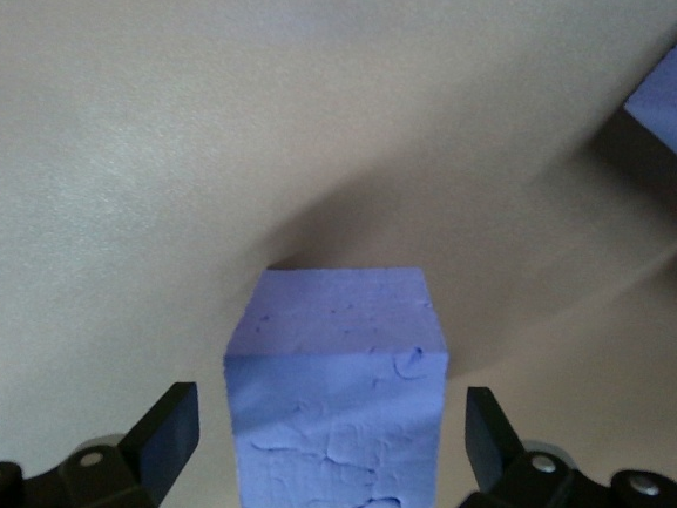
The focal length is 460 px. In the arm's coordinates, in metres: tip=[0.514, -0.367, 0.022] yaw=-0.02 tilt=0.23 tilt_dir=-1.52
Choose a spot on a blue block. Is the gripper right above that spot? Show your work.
Blue block: at (336, 356)
Spot straight below the gripper: (332, 409)
Error right in the picture ≈ 0.004 m
Error up in the picture ≈ 0.042 m
Picture right, in the arm's axes = (cos(yaw), sin(yaw)) = (cos(-0.02), sin(-0.02)) = (1.000, -0.020)
Picture up, in the arm's axes = (-sin(yaw), cos(yaw)) = (0.020, 1.000)
Move = error right × picture right + error up × picture up = 0.004 × (1.000, -0.020) + 0.042 × (0.020, 1.000) = (0.005, 0.042) m
Goal = tip + move = (0.514, -0.367) + (0.005, 0.042) = (0.519, -0.325) m
Length of the move = √(0.005² + 0.042²) = 0.042 m
Lined up (within 0.02 m)? 0.042 ≥ 0.02, so no
